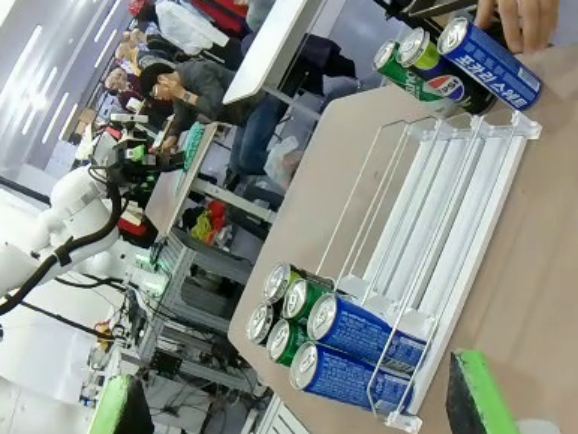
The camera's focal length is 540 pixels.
What's the 3D distance the point at x=38, y=124 to the point at x=294, y=15? -> 3311 mm.
What's the 3D distance the point at x=541, y=148 to the point at x=449, y=66? -> 161 mm.
What's the 3D distance the point at x=262, y=428 to the point at x=169, y=326? -> 1664 mm.
What distance separates the point at x=541, y=148 from the camera? -> 566 mm.
Find the difference in distance from the camera, the point at x=294, y=15 versus the point at x=449, y=66. -> 1402 mm.
What's the camera depth reading for the point at x=38, y=124? -> 4480 mm.
